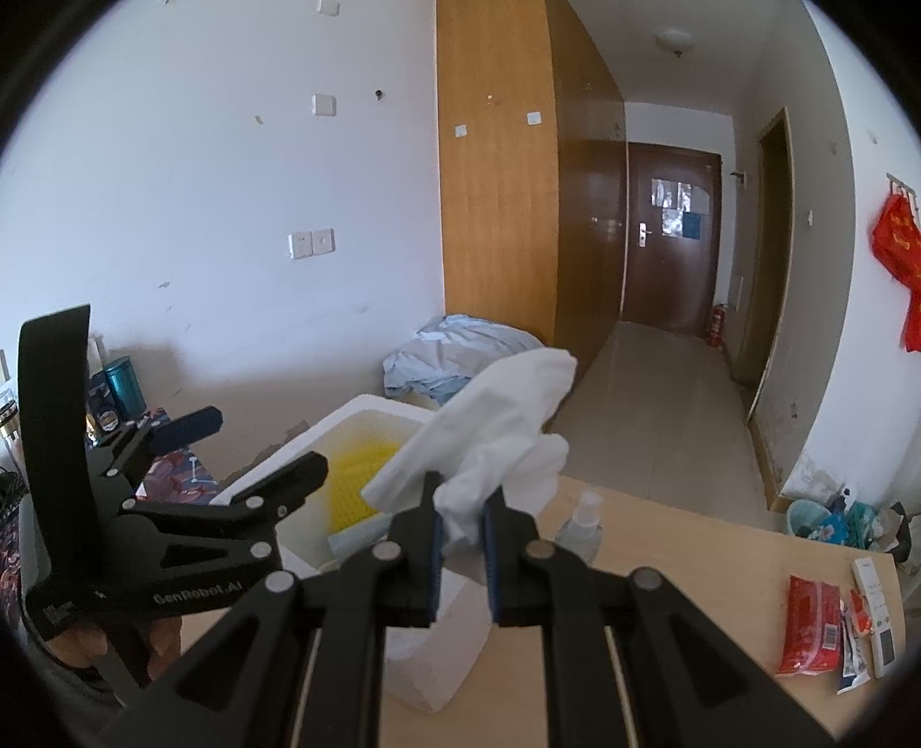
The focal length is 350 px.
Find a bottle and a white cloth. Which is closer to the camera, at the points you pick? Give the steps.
Bottle: at (580, 533), depth ~ 24.2 cm
White cloth: at (487, 442), depth ~ 12.0 cm
Compare the depths: 12.0 < 24.2
Closer to the camera: white cloth
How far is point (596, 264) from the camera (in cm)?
199.5
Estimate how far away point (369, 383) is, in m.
1.431
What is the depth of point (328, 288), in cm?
113.9
